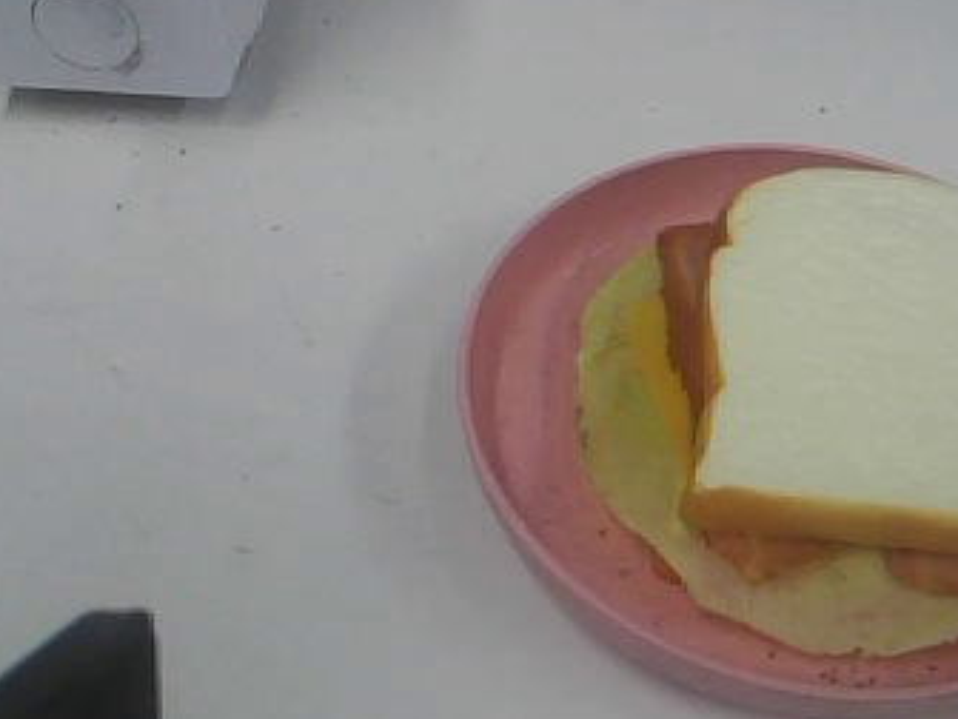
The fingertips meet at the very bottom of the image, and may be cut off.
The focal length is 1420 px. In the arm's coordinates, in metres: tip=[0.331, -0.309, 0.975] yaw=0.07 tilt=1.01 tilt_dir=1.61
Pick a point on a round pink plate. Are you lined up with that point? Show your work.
Round pink plate: at (517, 395)
Where the gripper would land if lowered vertically: below the picture
Gap right in the picture ≈ 0.003 m
Gap up in the picture ≈ 0.203 m
Picture right, in the arm's axes = (cos(yaw), sin(yaw)) = (cos(0.07), sin(0.07)) = (0.998, 0.070)
Picture up, in the arm's axes = (-sin(yaw), cos(yaw)) = (-0.070, 0.998)
Move = gap right × picture right + gap up × picture up = 0.003 × (0.998, 0.070) + 0.203 × (-0.070, 0.998) = (-0.011, 0.203) m
Goal = tip + move = (0.331, -0.309) + (-0.011, 0.203) = (0.320, -0.106) m
Length of the move = √((-0.011)² + 0.203²) = 0.203 m
Lined up (within 0.02 m)? 0.203 ≥ 0.02, so no
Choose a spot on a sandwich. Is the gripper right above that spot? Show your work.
Sandwich: at (879, 380)
Where the gripper would land if lowered vertically: below the picture
Gap right in the picture ≈ 0.102 m
Gap up in the picture ≈ 0.179 m
Picture right, in the arm's axes = (cos(yaw), sin(yaw)) = (cos(0.07), sin(0.07)) = (0.998, 0.070)
Picture up, in the arm's axes = (-sin(yaw), cos(yaw)) = (-0.070, 0.998)
Move = gap right × picture right + gap up × picture up = 0.102 × (0.998, 0.070) + 0.179 × (-0.070, 0.998) = (0.089, 0.186) m
Goal = tip + move = (0.331, -0.309) + (0.089, 0.186) = (0.420, -0.123) m
Length of the move = √(0.089² + 0.186²) = 0.206 m
Lined up (within 0.02 m)? 0.206 ≥ 0.02, so no
